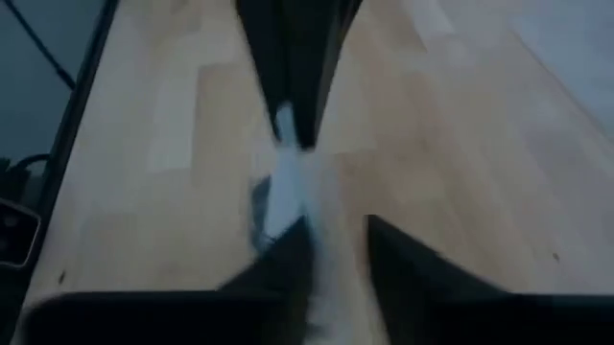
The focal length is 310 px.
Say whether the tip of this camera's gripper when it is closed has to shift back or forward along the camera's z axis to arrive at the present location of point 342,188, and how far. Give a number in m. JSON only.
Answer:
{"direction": "forward", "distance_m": 0.152}

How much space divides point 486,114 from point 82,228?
14.54 inches

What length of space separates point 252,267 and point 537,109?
1.092 feet

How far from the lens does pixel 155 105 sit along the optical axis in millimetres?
318

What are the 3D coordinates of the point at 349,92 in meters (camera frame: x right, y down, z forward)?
(0.041, -0.083, 0.316)

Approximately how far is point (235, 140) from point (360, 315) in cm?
18.3

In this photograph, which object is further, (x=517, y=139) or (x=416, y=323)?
(x=517, y=139)

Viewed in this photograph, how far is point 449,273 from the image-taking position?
0.212 feet

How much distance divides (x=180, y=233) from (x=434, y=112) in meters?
0.25

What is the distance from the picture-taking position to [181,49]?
1.194ft

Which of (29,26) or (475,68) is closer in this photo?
(475,68)

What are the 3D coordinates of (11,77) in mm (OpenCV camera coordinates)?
(-338, -110, 351)

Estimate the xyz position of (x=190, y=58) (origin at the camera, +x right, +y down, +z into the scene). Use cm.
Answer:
(-13.6, -13.2, 35.4)

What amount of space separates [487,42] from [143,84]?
383 mm

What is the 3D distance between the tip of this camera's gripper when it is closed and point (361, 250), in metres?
0.13

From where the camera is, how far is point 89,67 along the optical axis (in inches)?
13.94

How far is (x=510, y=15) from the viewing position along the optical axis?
1.213ft

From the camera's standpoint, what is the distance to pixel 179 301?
1.37 inches

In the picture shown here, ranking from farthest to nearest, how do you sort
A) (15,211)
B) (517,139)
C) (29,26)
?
(29,26) → (517,139) → (15,211)

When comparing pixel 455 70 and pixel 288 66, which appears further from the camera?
pixel 455 70

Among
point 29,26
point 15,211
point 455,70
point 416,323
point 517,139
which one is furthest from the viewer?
point 29,26

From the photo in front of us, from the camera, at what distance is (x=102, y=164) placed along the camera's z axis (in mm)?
283

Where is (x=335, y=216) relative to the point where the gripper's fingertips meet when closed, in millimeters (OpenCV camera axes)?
(10, 15, 139)

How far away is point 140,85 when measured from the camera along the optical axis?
33.5 cm

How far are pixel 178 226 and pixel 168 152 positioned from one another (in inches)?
3.03

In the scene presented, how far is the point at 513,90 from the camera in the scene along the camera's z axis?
1.011 feet

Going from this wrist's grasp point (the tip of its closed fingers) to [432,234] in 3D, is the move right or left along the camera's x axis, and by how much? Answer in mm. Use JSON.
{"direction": "right", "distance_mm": 83}
